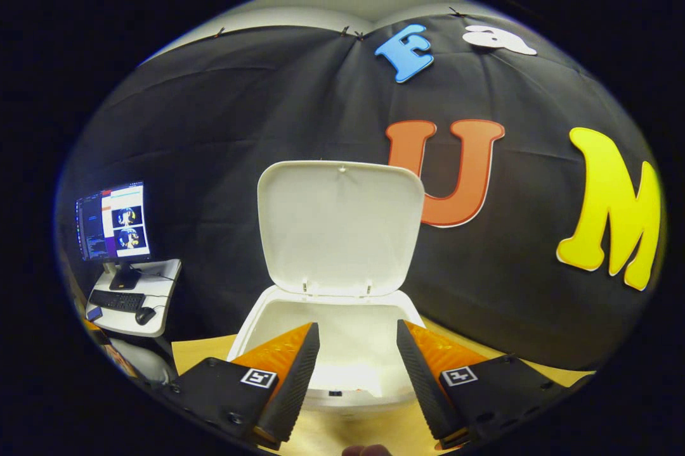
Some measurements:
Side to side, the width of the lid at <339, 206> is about 19.0cm.
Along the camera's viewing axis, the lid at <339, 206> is 22.1cm out.
